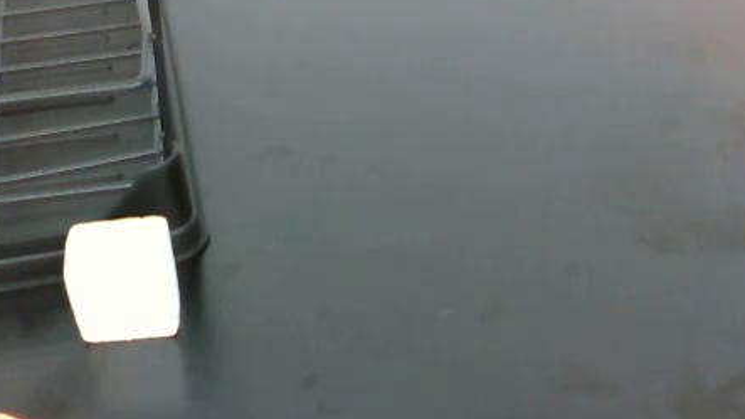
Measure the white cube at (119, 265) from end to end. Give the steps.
Physical span ≈ 4.3 cm
Edges: (115, 221), (127, 340)
Span in pixels = √((127 - 115)² + (340 - 221)²) = 120 px
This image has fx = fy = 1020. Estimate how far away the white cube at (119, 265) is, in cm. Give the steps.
Depth = focal length · physical span / span in pixels = 1020 · 4.3 / 120 = 36.5 cm
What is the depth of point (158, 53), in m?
0.390
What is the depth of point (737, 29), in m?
0.504
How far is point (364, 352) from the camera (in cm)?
35.6
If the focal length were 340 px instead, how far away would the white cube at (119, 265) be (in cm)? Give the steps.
Depth = focal length · physical span / span in pixels = 340 · 4.3 / 120 = 12.2 cm
